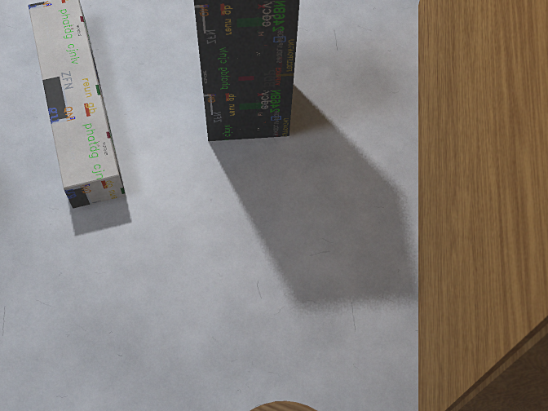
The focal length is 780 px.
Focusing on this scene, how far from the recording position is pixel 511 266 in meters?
0.378

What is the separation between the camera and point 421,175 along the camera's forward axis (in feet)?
2.165

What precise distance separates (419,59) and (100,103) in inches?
11.52

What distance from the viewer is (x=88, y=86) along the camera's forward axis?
0.662 meters

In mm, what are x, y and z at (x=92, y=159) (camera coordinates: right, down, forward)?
(-146, -37, 631)

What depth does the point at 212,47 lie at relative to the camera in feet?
1.859

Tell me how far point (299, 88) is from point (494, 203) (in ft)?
1.068

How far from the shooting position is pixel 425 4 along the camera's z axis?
716mm

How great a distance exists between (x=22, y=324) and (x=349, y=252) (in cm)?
26.5

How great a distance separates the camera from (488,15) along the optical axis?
1.534 feet

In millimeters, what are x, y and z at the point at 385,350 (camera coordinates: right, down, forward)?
(87, 113, 606)

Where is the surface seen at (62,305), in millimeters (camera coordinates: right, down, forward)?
(-166, 79, 616)

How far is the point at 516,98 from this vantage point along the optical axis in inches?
15.51

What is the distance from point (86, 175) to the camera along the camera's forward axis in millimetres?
625

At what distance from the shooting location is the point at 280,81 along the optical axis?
24.08 inches

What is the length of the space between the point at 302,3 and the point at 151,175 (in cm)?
23.3
